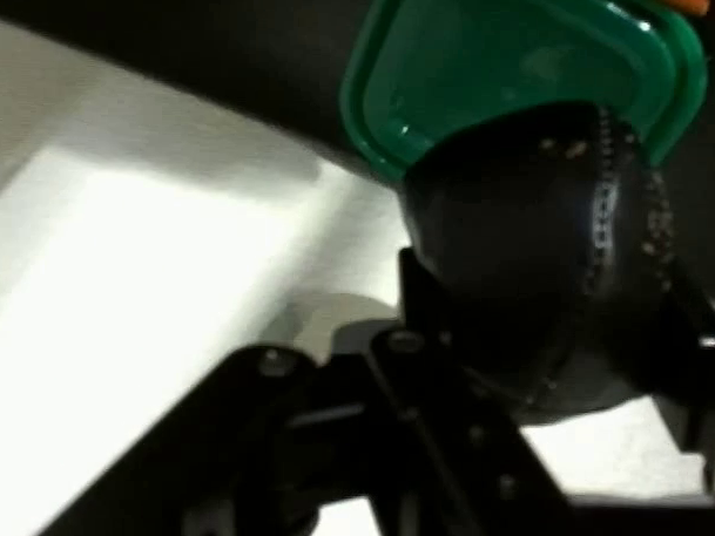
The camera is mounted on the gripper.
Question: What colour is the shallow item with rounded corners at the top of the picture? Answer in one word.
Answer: Green

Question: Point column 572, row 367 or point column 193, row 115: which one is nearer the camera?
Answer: Looks like point column 572, row 367.

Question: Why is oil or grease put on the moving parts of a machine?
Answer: It reduces friction and wear between the parts.

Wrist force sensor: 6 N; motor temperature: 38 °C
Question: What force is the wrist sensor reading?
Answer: 6 N

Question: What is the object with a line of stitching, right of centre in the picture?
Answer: A dark, stitched, rounded object

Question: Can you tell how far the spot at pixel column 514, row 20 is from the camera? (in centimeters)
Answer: Close to 22.6 centimeters.

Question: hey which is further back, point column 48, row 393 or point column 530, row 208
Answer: Point column 48, row 393 is further away.

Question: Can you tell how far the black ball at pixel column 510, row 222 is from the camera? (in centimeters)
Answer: That's 14.8 centimeters.

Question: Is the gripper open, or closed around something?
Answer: Closed around something

